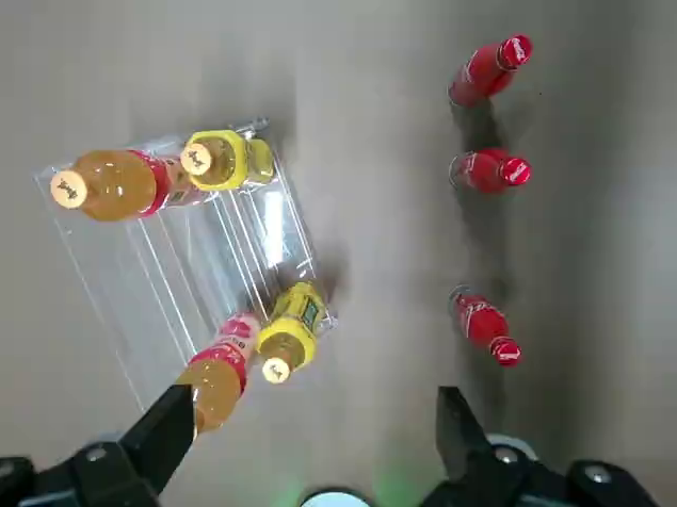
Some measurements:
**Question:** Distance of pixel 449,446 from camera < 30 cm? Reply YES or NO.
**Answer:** YES

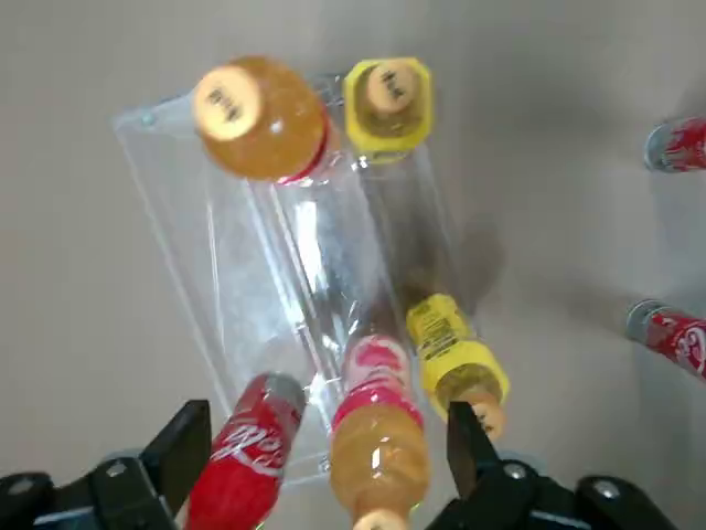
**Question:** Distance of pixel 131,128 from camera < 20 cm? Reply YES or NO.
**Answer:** NO

